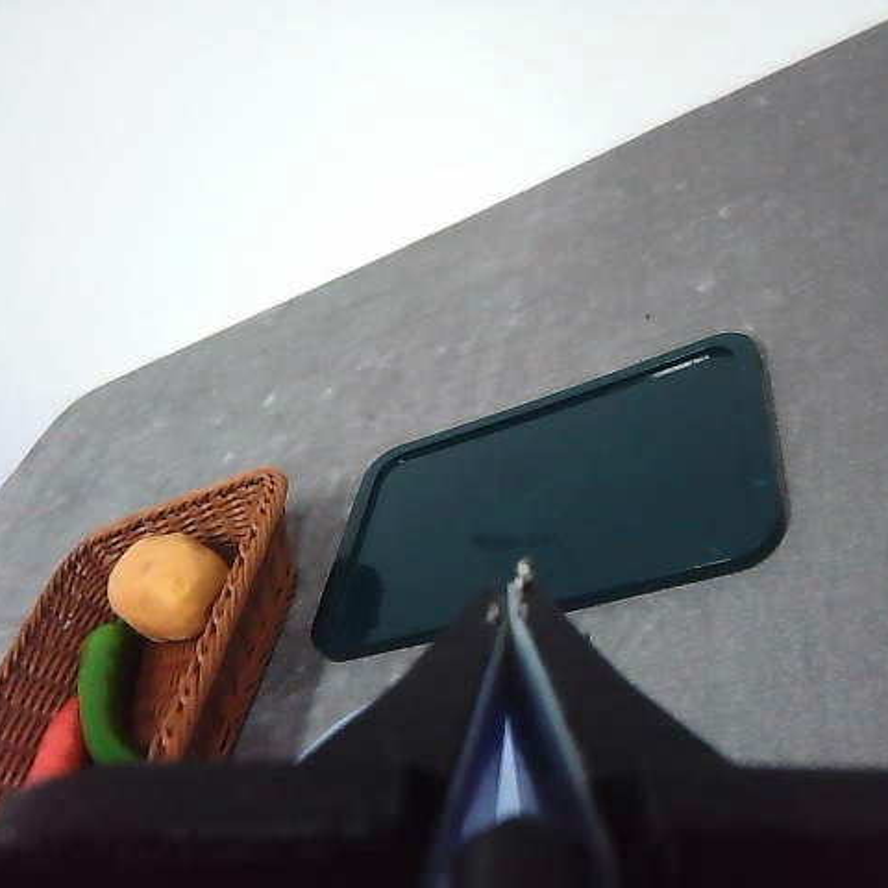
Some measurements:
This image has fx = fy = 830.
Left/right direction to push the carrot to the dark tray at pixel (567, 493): right.
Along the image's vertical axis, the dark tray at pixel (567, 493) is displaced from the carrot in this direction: up.
